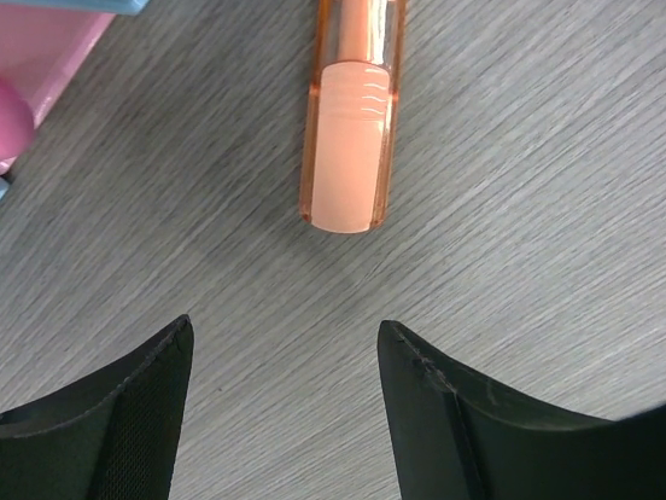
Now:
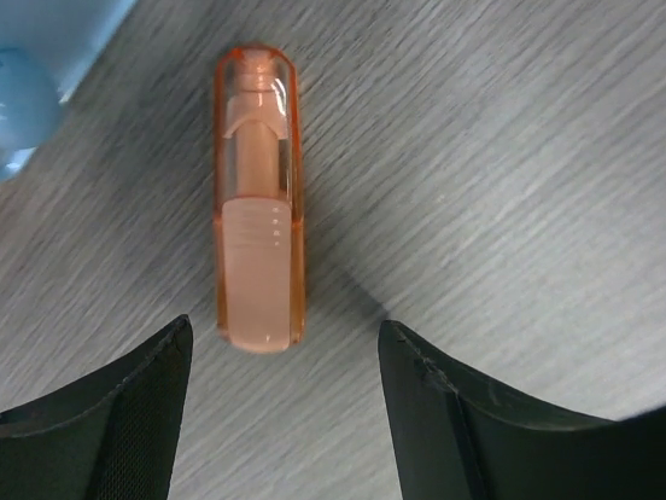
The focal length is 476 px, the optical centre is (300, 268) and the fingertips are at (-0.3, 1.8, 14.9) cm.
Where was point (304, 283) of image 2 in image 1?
[390, 164]
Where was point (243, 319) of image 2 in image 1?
[327, 197]
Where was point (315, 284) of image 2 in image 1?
[398, 169]
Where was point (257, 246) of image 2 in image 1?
[352, 117]
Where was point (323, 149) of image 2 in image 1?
[422, 24]
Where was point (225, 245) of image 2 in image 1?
[319, 115]
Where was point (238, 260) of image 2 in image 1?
[331, 131]
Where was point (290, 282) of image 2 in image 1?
[379, 157]
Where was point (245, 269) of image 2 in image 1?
[337, 142]
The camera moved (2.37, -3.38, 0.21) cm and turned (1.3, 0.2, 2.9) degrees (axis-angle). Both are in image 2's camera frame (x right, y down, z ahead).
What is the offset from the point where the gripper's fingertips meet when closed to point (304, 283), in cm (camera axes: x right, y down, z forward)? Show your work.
Same point in image 1: (390, 164)
Lens distortion: small
With the camera's turn undone = (390, 164) rotated by (-1.3, -0.2, -2.9) degrees = (383, 171)
Parallax in y = 171 - 283 = -112 px
Pixels from centre = 171 - 268 = -97 px
Depth = (focal length * move down - pixels from centre * move ahead) / parallax = (476 * (-3.38) - (-97) * 0.21) / (-112) = (-1608.88 - (-20.37)) / (-112) = -1588.51 / (-112) = 14.2 cm
Right of the camera = (x - centre x) * depth / focal length = (304 - 300) * 14.2 / 476 = 0.1 cm
Down from the camera = (y - centre y) * depth / focal length = (283 - 268) * 14.2 / 476 = 0.4 cm
Offset = (right, down, depth) - fingertips = (0.1, 0.4, 14.2) - (-0.3, 1.8, 14.9) = (0.4, -1.4, -0.7) cm
Between the fingers? maybe
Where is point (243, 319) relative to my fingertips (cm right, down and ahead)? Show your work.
Same point in image 1: (327, 197)
Lens distortion: small
With the camera's turn undone = (327, 197) rotated by (-1.3, -0.2, -2.9) degrees = (322, 207)
Parallax in y = 207 - 319 = -112 px
Pixels from centre = 207 - 268 = -61 px
Depth = (focal length * move down - pixels from centre * move ahead) / parallax = (476 * (-3.38) - (-61) * 0.21) / (-112) = (-1608.88 - (-12.81)) / (-112) = -1596.07 / (-112) = 14.3 cm
Right of the camera = (x - centre x) * depth / focal length = (243 - 300) * 14.3 / 476 = -1.7 cm
Down from the camera = (y - centre y) * depth / focal length = (319 - 268) * 14.3 / 476 = 1.5 cm
Offset = (right, down, depth) - fingertips = (-1.7, 1.5, 14.3) - (-0.3, 1.8, 14.9) = (-1.4, -0.3, -0.6) cm
Between the fingers? yes
